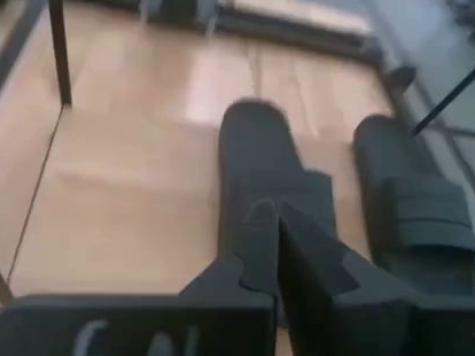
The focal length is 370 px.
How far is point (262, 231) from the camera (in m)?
0.083
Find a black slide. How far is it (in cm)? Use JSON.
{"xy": [422, 242], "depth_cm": 31.5}
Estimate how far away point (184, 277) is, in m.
0.292
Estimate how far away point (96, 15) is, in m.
0.562
